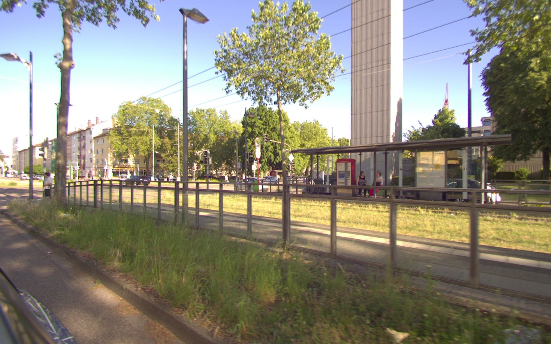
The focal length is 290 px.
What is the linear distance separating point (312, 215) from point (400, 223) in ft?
9.20

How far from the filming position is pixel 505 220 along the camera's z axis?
28.4 ft

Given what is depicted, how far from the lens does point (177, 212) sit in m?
8.29

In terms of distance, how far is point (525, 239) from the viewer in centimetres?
632

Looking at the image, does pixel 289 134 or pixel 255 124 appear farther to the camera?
pixel 289 134

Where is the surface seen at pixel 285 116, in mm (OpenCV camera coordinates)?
(3573, -12853, 69287)

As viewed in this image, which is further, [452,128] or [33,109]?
[452,128]

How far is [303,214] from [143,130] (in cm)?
6810

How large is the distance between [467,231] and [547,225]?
300 centimetres

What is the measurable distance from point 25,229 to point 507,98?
3663 cm

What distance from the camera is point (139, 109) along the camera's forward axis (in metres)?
70.9

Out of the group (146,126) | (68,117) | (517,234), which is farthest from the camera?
(146,126)

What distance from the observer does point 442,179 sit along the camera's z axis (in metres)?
12.7

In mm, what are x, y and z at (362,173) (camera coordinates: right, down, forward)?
(4696, 131, 14650)

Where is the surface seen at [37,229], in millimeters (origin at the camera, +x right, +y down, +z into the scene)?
(-5942, 1448, 7266)

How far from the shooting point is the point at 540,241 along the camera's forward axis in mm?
6054

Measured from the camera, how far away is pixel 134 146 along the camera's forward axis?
7603 cm

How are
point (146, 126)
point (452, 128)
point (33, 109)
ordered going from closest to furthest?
point (33, 109) → point (452, 128) → point (146, 126)

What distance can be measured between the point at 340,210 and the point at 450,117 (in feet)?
192

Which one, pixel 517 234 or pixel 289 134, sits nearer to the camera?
pixel 517 234

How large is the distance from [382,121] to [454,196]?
22.4 meters

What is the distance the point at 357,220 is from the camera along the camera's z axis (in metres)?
8.81

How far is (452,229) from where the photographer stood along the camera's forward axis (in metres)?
7.33
